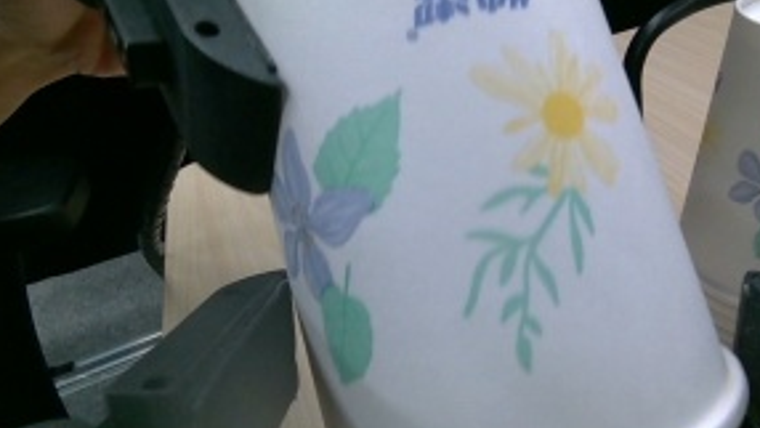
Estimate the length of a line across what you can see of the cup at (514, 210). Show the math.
Actual span ≈ 5.2 cm
Endpoints: (289, 258), (661, 179)
Span in the image = sqrt((661 - 289)^2 + (258 - 179)^2) = 380 px
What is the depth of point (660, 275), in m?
0.076
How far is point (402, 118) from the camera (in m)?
0.069
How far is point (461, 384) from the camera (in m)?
0.071
